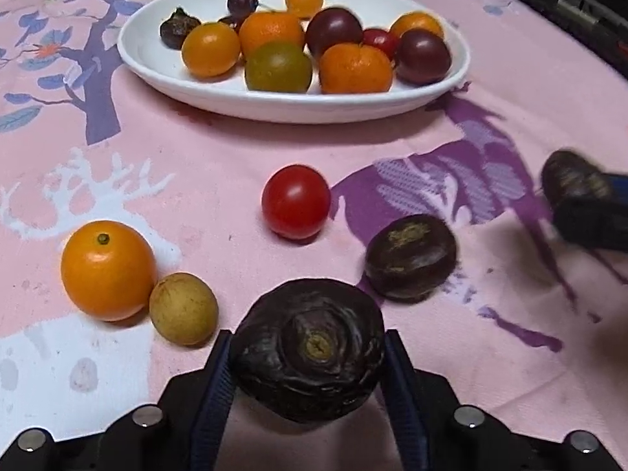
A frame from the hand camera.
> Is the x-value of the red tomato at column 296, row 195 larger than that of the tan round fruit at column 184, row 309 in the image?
yes
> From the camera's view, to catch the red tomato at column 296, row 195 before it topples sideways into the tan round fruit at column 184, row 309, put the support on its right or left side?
left
